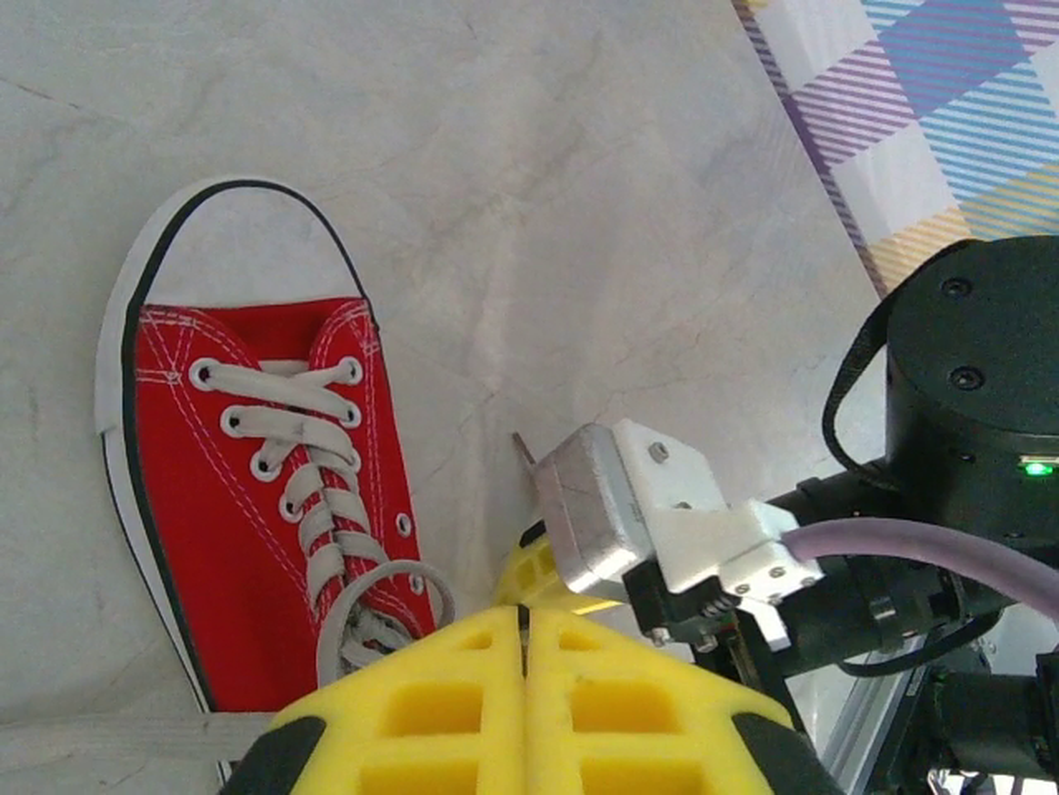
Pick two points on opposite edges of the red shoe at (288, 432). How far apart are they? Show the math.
True size ≈ 8.7 cm
Opposite edges: (111, 482), (391, 404)
Apparent size = sqrt((391 - 111)^2 + (482 - 404)^2) = 291 px
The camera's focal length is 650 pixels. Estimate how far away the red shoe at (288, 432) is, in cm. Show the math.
Distance from the camera = focal length * true size / apparent size = 650 * 8.7 / 291 = 19.4 cm
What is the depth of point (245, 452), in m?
0.20
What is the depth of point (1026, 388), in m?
0.14
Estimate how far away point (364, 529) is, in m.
0.19
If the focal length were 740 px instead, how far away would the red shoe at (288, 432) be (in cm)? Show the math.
Distance from the camera = focal length * true size / apparent size = 740 * 8.7 / 291 = 22.1 cm
